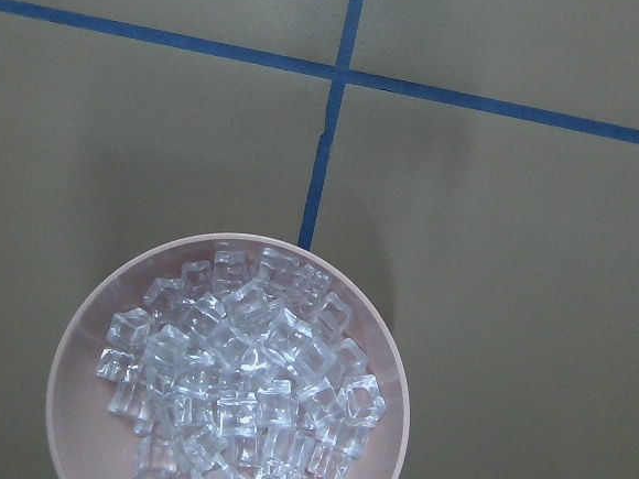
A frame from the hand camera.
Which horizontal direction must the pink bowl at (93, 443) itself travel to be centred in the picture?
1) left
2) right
2)
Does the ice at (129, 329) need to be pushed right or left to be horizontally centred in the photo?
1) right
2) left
1)
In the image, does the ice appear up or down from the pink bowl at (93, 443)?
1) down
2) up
2)
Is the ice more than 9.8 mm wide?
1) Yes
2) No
1)
